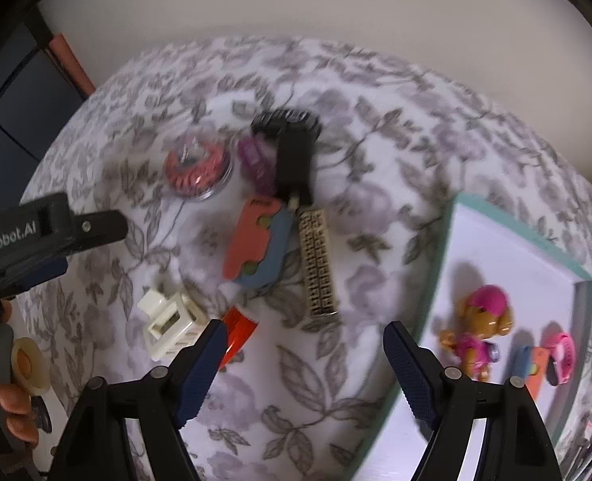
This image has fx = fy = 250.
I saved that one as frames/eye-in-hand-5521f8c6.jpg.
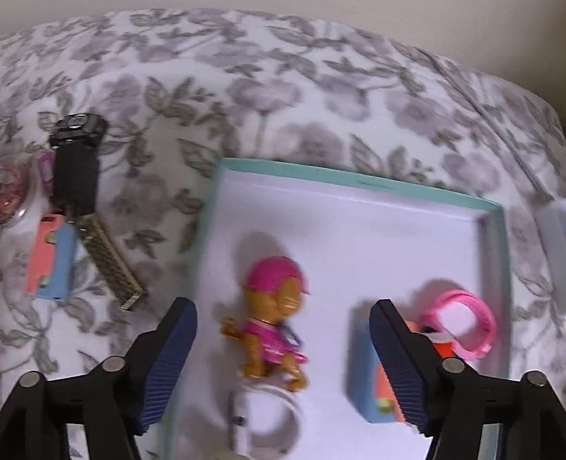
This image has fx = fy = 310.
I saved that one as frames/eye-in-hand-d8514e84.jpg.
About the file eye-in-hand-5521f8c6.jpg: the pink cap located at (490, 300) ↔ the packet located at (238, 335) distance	181 mm
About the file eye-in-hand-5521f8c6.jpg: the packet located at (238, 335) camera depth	159 mm
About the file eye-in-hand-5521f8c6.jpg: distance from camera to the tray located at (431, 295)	149 mm
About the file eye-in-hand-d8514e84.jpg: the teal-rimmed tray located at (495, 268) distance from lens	211 mm
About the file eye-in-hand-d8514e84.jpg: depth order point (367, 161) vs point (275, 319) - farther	point (367, 161)
